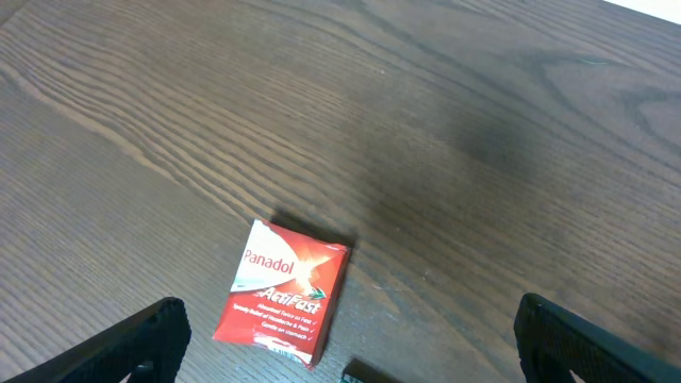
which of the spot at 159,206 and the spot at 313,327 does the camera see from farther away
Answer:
the spot at 159,206
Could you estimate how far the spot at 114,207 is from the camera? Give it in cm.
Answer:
29.9 centimeters
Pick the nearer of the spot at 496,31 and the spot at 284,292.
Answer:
the spot at 284,292
